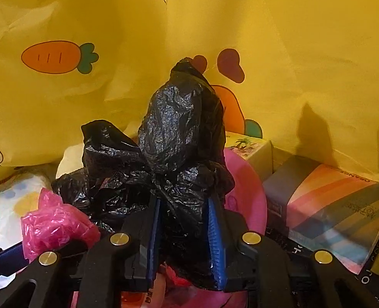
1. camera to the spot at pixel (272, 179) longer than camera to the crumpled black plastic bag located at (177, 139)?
Yes
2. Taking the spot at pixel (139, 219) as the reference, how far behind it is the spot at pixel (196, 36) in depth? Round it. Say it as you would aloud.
Eight inches
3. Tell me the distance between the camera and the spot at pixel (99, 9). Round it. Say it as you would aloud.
Sixteen inches
